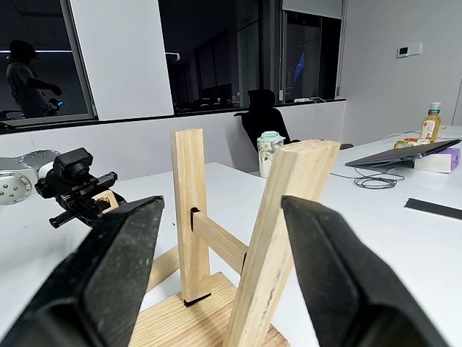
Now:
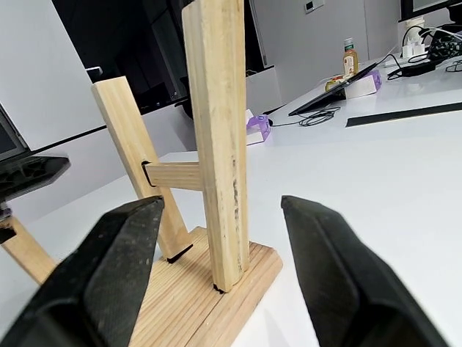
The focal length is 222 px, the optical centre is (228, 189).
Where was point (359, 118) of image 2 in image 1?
[422, 202]
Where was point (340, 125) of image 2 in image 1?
[398, 202]
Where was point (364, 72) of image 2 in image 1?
[443, 148]
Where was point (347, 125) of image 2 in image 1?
[407, 205]
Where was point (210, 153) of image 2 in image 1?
[259, 266]
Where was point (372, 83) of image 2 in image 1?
[448, 162]
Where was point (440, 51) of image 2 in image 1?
out of view
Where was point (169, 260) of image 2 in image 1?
[185, 302]
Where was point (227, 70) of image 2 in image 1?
hidden
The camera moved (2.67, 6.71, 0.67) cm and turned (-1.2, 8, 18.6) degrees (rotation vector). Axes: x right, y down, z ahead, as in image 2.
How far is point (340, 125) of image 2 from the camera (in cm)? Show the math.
Same point in image 1: (398, 202)
Lens distortion: small
Corrected for the turn = (398, 202) rotated by (1.2, -8, -18.6) degrees = (349, 151)
Parallax in y = 151 − 125 = 26 px
Pixels from centre = 151 − 189 = -38 px
Depth = (focal length × move down − pixels from centre × move ahead) / parallax = (222 × 6.71 − (-38) × 0.67) / 26 = (1489.62 − (-25.46)) / 26 = 1515.08 / 26 = 58.3 cm
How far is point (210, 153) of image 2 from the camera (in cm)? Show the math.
Same point in image 1: (259, 266)
Lens distortion: small
Corrected for the turn = (259, 266) rotated by (1.2, -8, -18.6) degrees = (250, 251)
Parallax in y = 251 − 153 = 98 px
Pixels from centre = 251 − 189 = 62 px
Depth = (focal length × move down − pixels from centre × move ahead) / parallax = (222 × 6.71 − 62 × 0.67) / 98 = (1489.62 − 41.54) / 98 = 1448.08 / 98 = 14.8 cm
